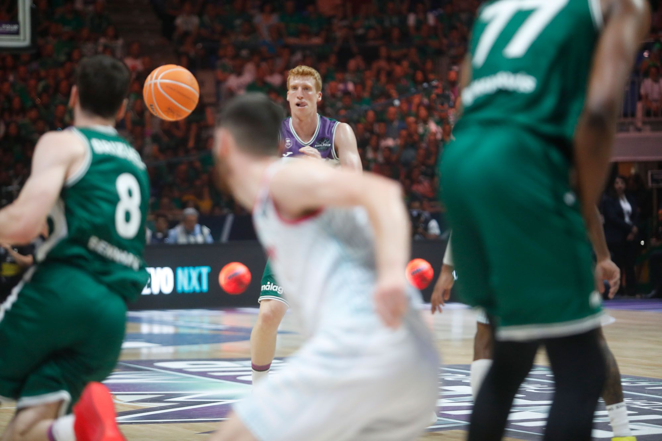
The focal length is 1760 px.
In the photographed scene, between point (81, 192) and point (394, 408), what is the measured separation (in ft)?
6.27

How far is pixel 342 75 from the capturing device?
34531 mm

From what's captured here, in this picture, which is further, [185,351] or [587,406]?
[185,351]

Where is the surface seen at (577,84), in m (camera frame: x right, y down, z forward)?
(0.69, -0.38, 4.89)

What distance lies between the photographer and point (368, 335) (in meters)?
4.61

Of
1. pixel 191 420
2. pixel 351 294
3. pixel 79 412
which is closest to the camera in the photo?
pixel 351 294

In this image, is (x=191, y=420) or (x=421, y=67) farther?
(x=421, y=67)

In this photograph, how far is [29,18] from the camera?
18641 mm

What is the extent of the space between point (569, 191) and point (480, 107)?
0.43 meters

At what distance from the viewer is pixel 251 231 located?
27156mm

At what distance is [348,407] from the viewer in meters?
4.56

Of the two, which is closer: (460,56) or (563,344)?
(563,344)

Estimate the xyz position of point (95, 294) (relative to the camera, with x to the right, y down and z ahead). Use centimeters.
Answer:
(-82, 26, 609)

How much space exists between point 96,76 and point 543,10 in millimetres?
1996

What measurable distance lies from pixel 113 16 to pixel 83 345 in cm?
3225

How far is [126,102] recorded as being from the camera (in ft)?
22.4

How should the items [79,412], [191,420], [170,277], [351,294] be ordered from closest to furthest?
[351,294], [79,412], [191,420], [170,277]

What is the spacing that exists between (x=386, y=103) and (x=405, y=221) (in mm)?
27435

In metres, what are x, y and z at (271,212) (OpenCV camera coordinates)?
(-0.16, -0.02, 4.82)

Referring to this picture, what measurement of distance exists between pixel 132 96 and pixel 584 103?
27.5m

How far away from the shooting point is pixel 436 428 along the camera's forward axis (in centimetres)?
959

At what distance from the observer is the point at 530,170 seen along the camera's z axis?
4691mm

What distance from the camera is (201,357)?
16016 mm
